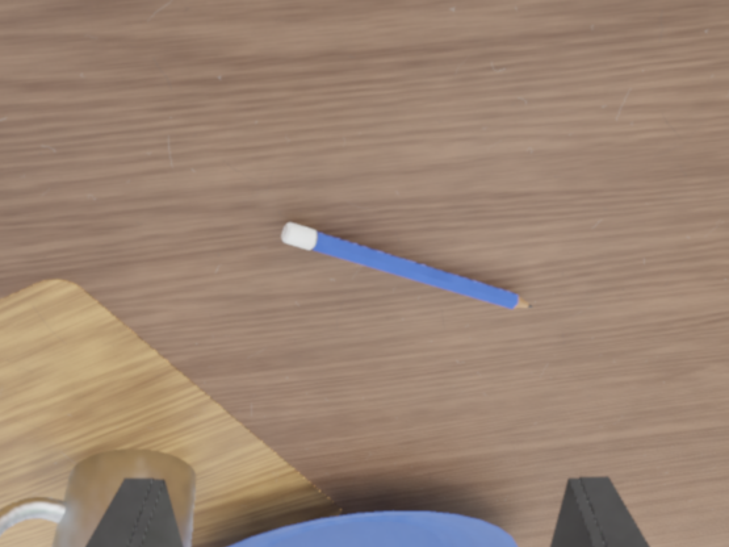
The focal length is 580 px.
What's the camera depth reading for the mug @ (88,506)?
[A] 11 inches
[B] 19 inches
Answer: [A]
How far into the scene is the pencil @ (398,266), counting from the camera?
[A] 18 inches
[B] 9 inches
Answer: [B]
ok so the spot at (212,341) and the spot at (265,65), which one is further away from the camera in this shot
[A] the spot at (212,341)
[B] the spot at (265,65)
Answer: [A]
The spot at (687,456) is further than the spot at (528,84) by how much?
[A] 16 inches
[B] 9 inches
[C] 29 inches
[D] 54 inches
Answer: [B]
